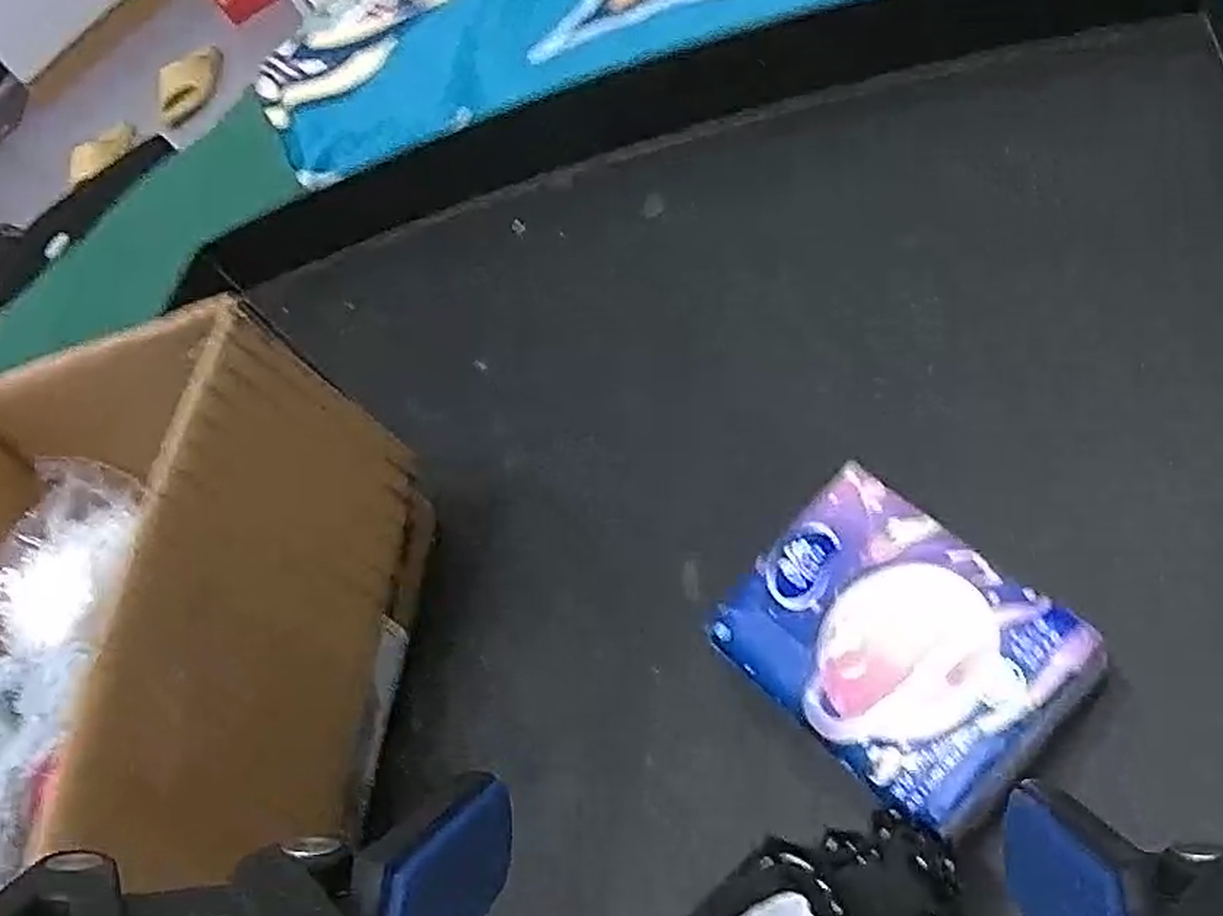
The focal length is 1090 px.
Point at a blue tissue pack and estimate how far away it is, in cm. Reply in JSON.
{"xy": [930, 673], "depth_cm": 20.9}
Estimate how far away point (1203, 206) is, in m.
0.260
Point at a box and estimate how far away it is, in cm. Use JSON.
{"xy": [225, 731], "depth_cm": 21.6}
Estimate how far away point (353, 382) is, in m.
0.366
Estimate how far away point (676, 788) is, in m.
0.242
